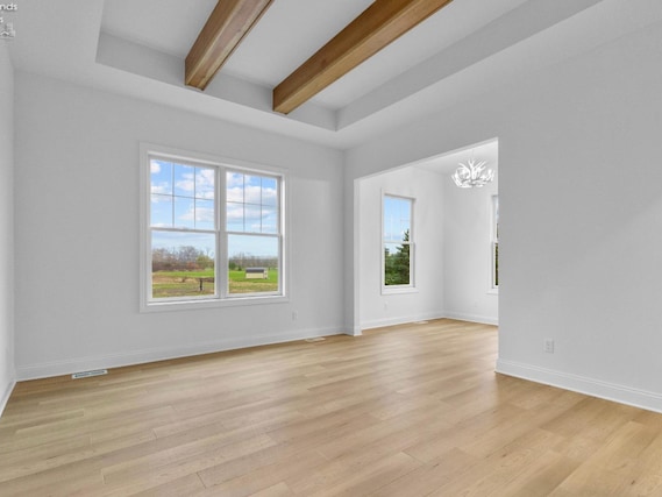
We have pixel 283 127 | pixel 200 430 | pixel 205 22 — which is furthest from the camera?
pixel 283 127

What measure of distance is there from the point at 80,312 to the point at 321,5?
3.61 m

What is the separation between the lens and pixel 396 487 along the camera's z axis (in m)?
1.80

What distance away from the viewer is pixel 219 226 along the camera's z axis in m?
4.76

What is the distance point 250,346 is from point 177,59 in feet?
11.0

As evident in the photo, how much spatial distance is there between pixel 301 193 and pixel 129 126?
225 centimetres

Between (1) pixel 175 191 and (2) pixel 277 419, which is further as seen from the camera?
(1) pixel 175 191

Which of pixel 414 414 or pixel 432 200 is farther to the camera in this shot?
pixel 432 200

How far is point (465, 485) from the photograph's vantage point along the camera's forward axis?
180 cm

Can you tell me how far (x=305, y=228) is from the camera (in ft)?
17.8

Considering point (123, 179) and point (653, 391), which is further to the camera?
point (123, 179)

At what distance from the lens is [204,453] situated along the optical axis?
2.17m

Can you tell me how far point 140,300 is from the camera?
4.10 metres

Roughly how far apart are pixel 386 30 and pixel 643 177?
2266 millimetres

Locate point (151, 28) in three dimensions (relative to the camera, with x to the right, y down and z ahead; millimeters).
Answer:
(-1572, -1936, 3342)

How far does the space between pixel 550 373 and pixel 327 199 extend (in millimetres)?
3646

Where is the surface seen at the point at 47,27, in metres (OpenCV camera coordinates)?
(-2.15, -1.68, 2.91)

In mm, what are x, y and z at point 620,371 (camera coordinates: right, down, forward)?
(2270, 965, 2836)

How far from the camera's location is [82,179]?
382 centimetres

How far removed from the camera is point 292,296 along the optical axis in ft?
17.3

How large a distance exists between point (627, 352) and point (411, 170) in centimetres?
474

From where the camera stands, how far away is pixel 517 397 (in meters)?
2.95

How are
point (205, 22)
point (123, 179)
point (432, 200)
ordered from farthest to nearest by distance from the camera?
point (432, 200) > point (123, 179) > point (205, 22)
